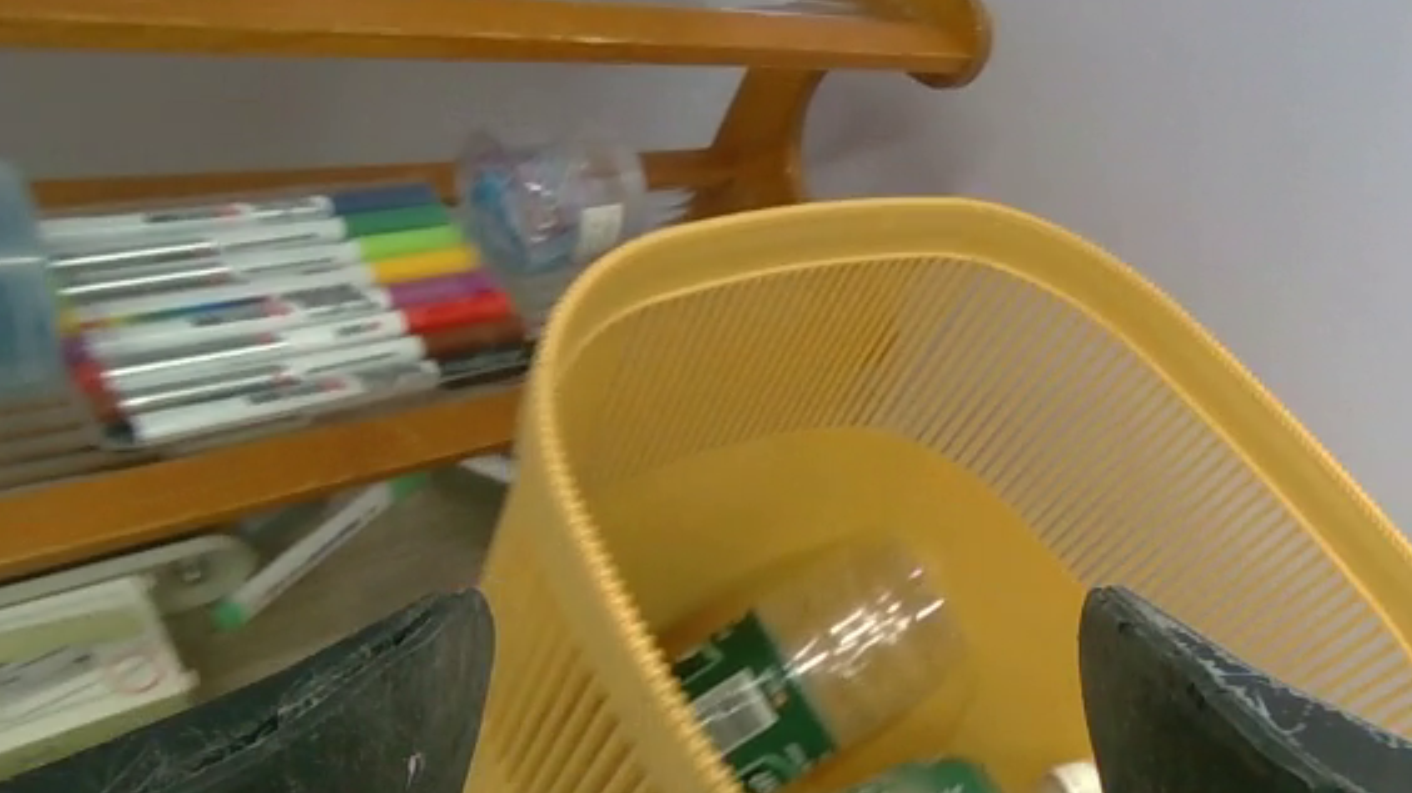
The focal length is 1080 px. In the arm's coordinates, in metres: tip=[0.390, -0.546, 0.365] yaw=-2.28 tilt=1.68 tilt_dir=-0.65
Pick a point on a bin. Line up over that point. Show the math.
Bin: pixel (832, 371)
Spot straight below the gripper: (674, 759)
Gap right in the image ≈ 0.053 m
Gap up in the image ≈ 0.193 m
Image right, in the arm's axes = (cos(yaw), sin(yaw)) = (cos(-2.28), sin(-2.28)) = (-0.651, -0.759)
Image up, in the arm's axes = (-sin(yaw), cos(yaw)) = (0.759, -0.651)
Move = gap right × image right + gap up × image up = 0.053 × (-0.651, -0.759) + 0.193 × (0.759, -0.651) = (0.112, -0.166) m
New position = tip + move = (0.390, -0.546) + (0.112, -0.166) = (0.502, -0.712) m
Distance to move = √(0.112² + (-0.166)²) = 0.200 m
Lined up before the move (within 0.02 m)? 0.200 ≥ 0.02, so no
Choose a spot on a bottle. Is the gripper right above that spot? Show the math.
Bottle: pixel (839, 646)
Spot straight below the gripper: (674, 759)
Gap right in the image ≈ 0.103 m
Gap up in the image ≈ 0.160 m
Image right, in the arm's axes = (cos(yaw), sin(yaw)) = (cos(-2.28), sin(-2.28)) = (-0.651, -0.759)
Image up, in the arm's axes = (-sin(yaw), cos(yaw)) = (0.759, -0.651)
Move = gap right × image right + gap up × image up = 0.103 × (-0.651, -0.759) + 0.160 × (0.759, -0.651) = (0.054, -0.182) m
New position = tip + move = (0.390, -0.546) + (0.054, -0.182) = (0.444, -0.728) m
Distance to move = √(0.054² + (-0.182)²) = 0.190 m
Lined up (within 0.02 m)? 0.190 ≥ 0.02, so no
